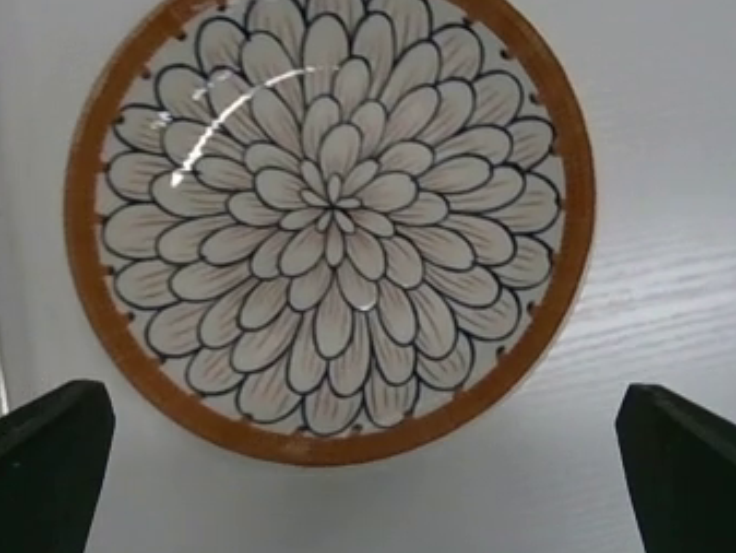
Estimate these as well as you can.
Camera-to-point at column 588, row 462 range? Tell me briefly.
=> Its depth is about 34.0 cm.
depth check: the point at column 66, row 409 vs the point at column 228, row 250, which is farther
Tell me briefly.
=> The farther one is the point at column 228, row 250.
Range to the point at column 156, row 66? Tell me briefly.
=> The point at column 156, row 66 sits about 35.2 cm away.
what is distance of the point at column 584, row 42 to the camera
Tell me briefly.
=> 35.8 cm from the camera.
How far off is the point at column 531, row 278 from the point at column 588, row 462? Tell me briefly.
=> Estimated: 7.7 cm.
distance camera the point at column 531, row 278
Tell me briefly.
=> Its depth is about 33.1 cm.
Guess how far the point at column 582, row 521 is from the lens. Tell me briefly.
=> Maybe 33.8 cm.
